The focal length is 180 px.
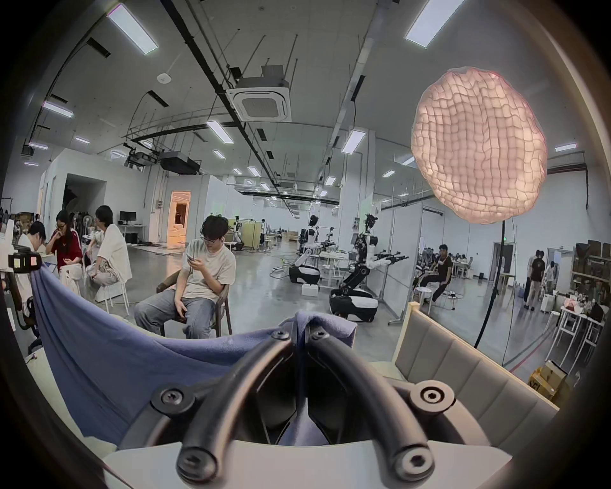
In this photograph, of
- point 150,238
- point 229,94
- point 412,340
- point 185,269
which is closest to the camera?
point 412,340

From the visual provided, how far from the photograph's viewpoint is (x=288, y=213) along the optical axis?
768.3 centimetres

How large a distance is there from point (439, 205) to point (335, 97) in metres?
6.430

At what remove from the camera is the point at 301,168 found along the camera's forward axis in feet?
24.843

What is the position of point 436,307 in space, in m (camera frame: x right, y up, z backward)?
(2.881, -1.378, -3.182)

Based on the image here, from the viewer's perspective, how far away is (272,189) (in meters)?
7.819

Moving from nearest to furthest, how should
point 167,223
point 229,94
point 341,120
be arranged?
point 229,94
point 341,120
point 167,223

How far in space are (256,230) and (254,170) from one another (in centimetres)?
249.4

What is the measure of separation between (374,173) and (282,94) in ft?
14.220

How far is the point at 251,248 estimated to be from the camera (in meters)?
7.256

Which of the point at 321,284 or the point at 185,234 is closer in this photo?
the point at 321,284

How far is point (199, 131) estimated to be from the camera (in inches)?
203.91

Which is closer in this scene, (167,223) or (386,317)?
(386,317)

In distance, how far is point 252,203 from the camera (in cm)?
760.2

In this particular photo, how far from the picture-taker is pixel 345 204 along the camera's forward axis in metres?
5.720

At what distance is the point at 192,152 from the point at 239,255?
14.913 feet

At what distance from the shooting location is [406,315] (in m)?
0.867

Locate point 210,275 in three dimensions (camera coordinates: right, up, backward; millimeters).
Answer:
(-759, -240, -1306)

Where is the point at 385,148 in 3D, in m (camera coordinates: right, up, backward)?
(2.968, 3.595, -5.688)

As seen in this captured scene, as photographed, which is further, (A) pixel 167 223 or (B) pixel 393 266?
(A) pixel 167 223

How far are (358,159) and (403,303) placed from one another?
503.8 centimetres

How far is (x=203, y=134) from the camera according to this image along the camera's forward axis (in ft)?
17.477

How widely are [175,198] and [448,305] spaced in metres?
9.793
